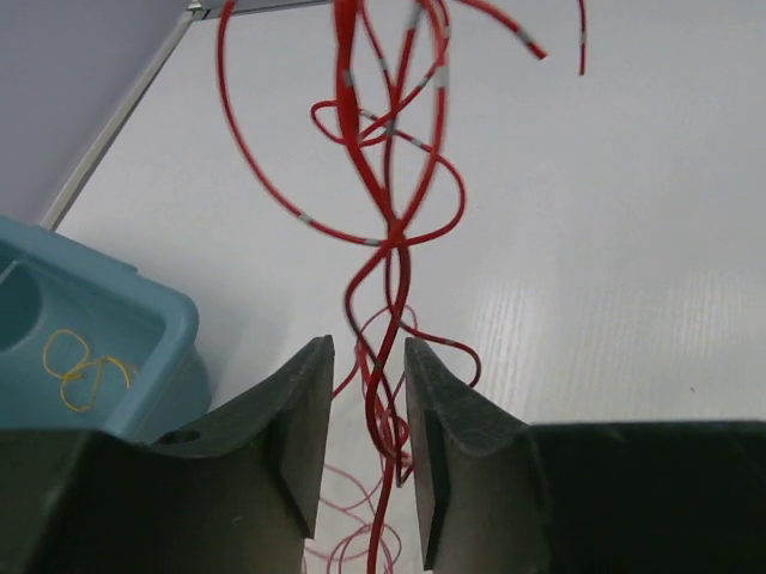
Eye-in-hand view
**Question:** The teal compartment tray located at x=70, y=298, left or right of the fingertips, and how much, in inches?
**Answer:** Just about 11.2 inches left.

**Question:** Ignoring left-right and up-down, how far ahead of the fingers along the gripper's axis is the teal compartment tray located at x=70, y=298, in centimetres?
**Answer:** It's 18.4 centimetres.

